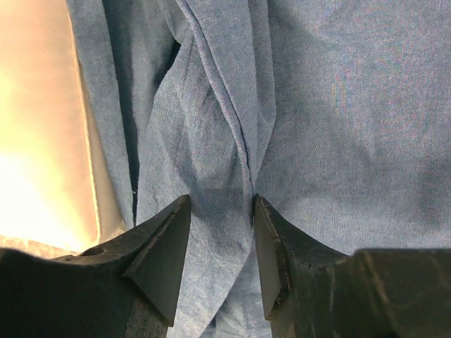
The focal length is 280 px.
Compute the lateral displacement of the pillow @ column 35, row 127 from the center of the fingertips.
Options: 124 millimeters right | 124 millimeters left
124 millimeters left
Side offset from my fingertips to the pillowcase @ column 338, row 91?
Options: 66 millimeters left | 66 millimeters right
66 millimeters right
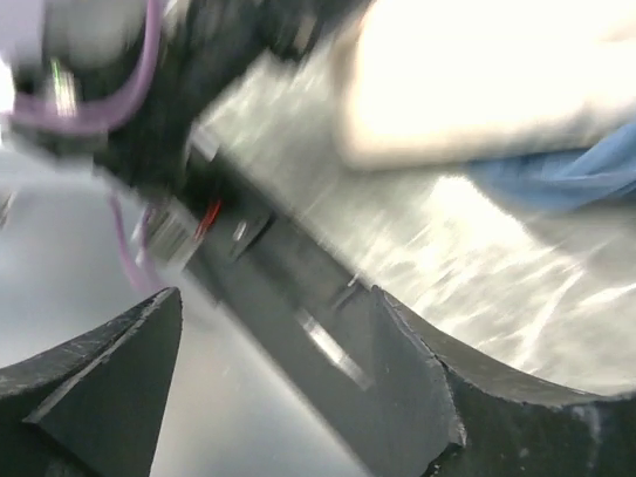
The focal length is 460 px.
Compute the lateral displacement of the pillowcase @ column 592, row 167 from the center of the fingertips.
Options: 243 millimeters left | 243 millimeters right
243 millimeters right
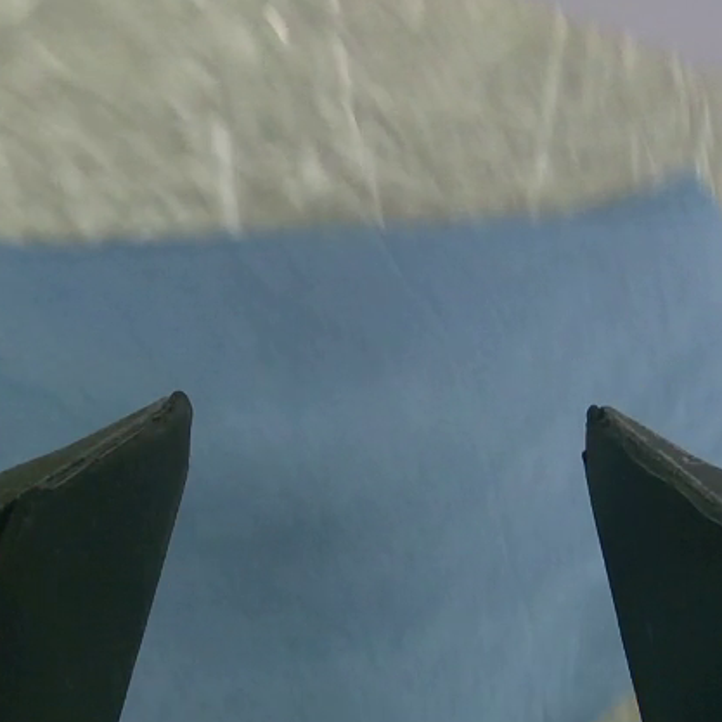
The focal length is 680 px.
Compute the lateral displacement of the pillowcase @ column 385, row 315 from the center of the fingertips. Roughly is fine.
18 millimeters left.
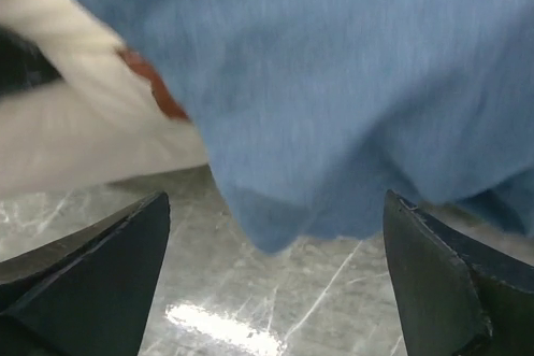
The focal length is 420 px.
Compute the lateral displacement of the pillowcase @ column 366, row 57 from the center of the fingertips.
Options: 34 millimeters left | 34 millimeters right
34 millimeters right
